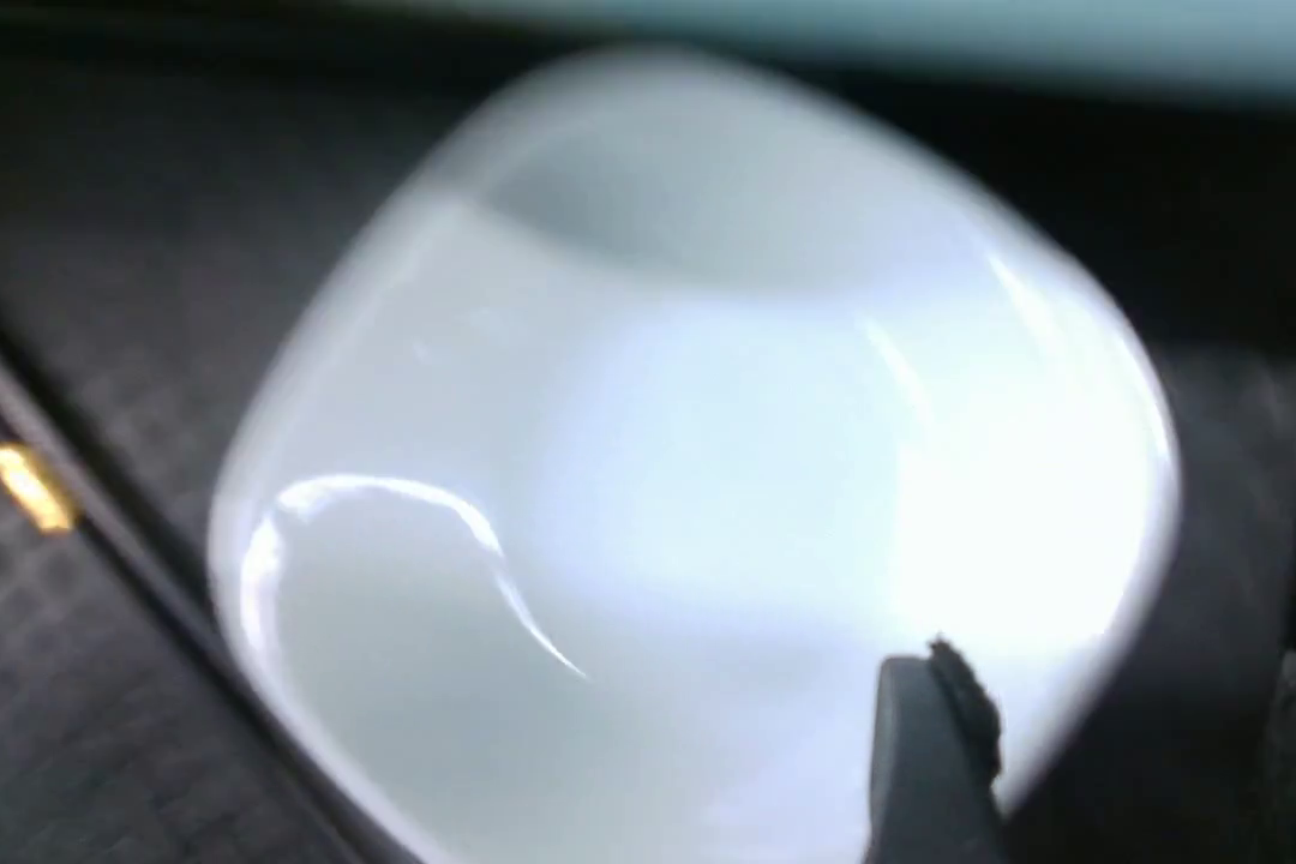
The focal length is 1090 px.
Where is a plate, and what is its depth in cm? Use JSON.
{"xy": [657, 455], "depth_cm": 18.6}
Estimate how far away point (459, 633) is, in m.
0.19
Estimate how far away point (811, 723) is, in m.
0.18
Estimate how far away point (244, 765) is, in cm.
20.5
